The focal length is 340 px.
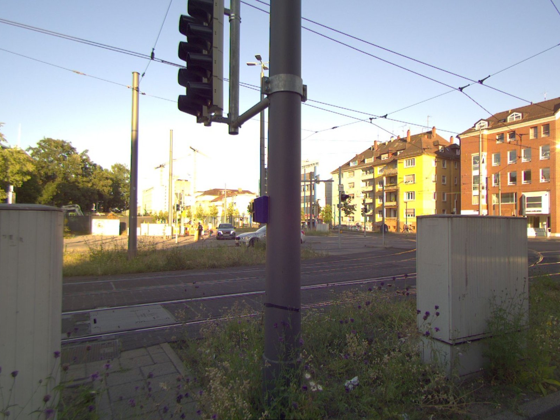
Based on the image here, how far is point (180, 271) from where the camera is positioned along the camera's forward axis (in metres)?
9.74

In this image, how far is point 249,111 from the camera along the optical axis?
3202 millimetres

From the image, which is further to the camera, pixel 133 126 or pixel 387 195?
pixel 387 195

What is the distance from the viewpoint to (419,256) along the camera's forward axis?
3.25 meters

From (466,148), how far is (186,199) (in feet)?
158

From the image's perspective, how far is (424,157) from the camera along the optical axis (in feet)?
223

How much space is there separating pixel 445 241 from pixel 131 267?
898 cm

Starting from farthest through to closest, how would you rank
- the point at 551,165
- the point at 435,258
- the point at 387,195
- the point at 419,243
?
the point at 387,195 → the point at 551,165 → the point at 419,243 → the point at 435,258

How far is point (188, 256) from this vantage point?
12788mm

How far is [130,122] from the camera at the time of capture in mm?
12088

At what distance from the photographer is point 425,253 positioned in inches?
125

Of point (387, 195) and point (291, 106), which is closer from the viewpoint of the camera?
point (291, 106)

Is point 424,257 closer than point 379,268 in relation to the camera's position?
Yes

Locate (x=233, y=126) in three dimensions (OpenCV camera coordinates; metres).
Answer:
(-0.48, -0.83, 3.57)

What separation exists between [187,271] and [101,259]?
3255mm

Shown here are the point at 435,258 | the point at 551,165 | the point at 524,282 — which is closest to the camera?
the point at 435,258

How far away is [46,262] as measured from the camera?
10370 mm

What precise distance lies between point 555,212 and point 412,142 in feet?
92.3

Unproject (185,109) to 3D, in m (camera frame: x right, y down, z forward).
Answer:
(-1.03, -1.05, 3.77)

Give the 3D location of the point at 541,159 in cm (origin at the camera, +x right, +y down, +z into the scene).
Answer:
(3874, -724, 5126)

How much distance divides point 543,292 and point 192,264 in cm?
882

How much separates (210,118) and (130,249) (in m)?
9.40

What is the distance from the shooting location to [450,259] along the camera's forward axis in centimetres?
299
